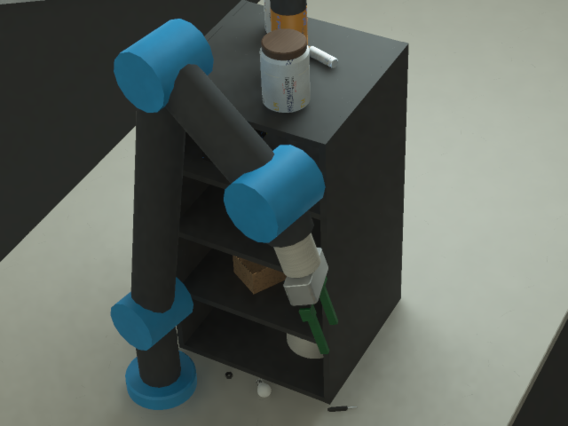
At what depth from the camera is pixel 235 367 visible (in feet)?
8.557

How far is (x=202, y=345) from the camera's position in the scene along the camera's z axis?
8.666ft

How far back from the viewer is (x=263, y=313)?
2491mm

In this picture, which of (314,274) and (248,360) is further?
(248,360)

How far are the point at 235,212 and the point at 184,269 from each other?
59.5 centimetres

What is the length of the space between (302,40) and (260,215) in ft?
1.150

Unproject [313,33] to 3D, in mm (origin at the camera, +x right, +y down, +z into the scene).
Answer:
(52, -313, 2376)

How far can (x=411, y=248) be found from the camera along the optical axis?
285.0 cm

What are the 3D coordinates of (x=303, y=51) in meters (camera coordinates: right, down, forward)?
(0.030, -0.252, 2.138)

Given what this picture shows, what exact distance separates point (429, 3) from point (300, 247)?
5.626 ft

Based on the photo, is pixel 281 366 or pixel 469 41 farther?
pixel 469 41

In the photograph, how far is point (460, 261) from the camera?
281.6 centimetres

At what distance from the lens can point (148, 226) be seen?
2.238m

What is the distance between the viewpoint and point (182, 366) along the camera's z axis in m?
2.571

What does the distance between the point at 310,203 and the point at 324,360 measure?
56.0 centimetres

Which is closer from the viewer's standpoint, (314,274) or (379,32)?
(314,274)

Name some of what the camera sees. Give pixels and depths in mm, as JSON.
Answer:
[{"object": "marker", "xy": [322, 57], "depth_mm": 2292}, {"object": "bulb", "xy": [263, 389], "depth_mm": 2535}]

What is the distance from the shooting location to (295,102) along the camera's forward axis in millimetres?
2183
